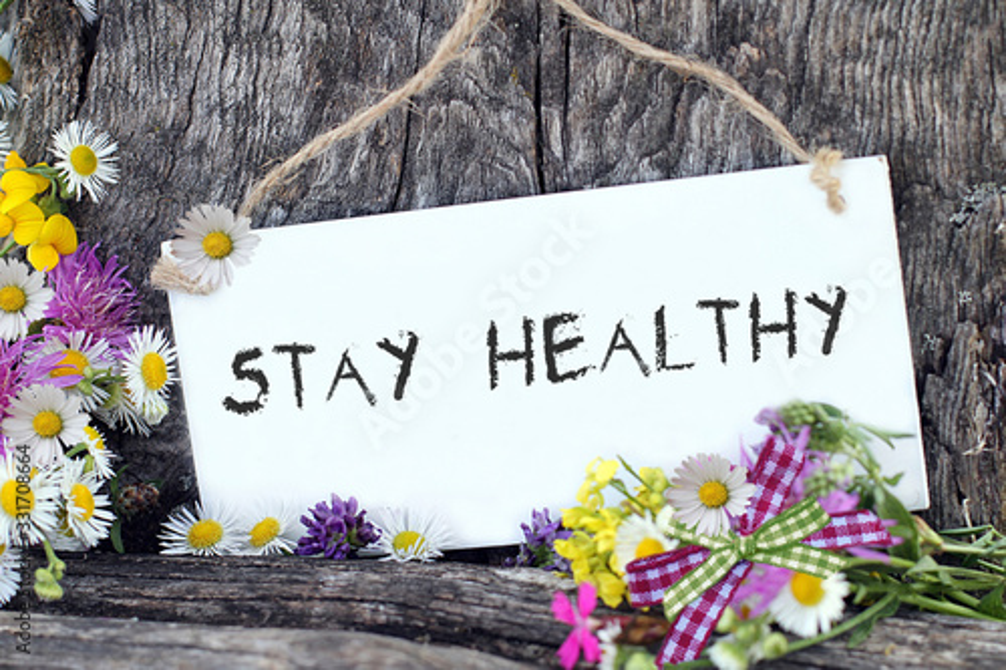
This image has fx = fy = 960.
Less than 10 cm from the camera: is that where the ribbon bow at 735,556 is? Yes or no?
no
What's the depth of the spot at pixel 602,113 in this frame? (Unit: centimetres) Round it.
27 cm
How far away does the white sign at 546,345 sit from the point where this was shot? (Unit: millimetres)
270 mm
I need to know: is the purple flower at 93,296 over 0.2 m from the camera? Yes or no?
yes
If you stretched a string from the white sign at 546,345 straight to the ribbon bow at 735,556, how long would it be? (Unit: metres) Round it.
0.08 m
